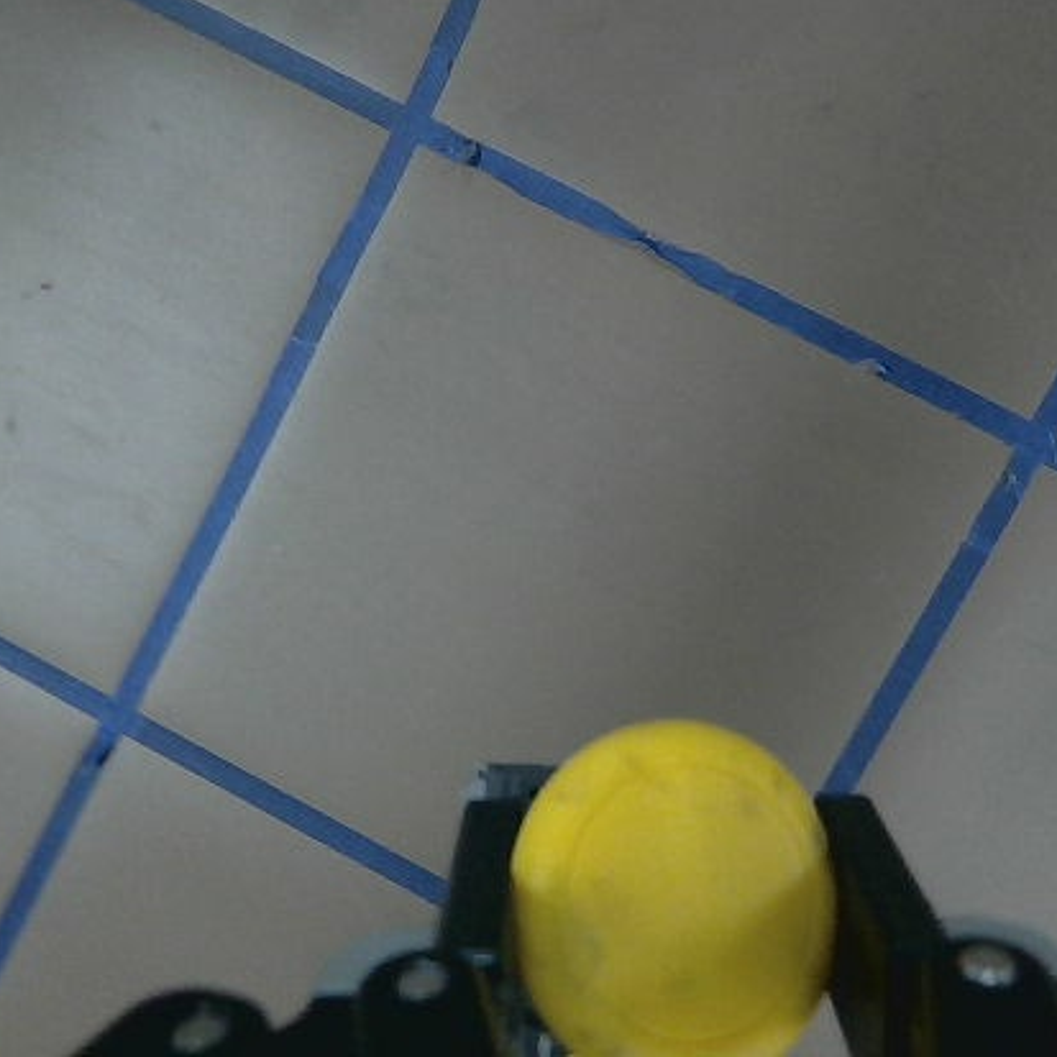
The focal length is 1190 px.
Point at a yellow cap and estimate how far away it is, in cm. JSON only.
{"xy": [671, 889], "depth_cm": 13.4}
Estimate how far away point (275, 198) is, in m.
0.418
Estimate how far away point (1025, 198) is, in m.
0.394
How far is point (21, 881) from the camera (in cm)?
45.0
